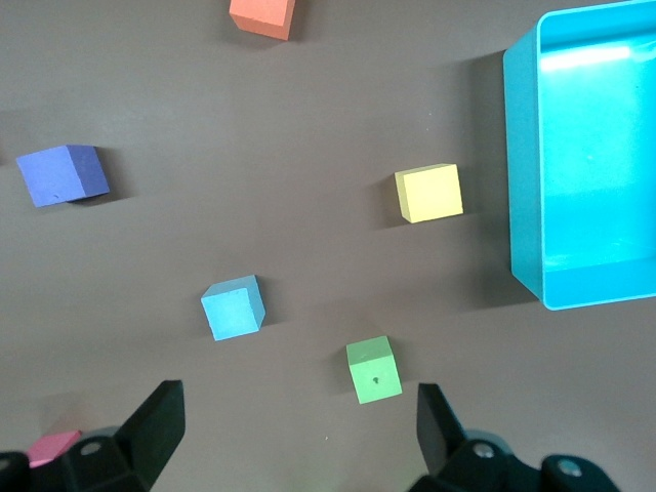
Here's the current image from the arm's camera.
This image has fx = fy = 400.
Specify the displacement of the fingertips to the block at [65, 173], resolved along the gripper's left-right, up-down and forward-back axes. Reply in plain English.
The fingertips need to go 29.6 centimeters to the left, 11.1 centimeters up and 31.2 centimeters forward.

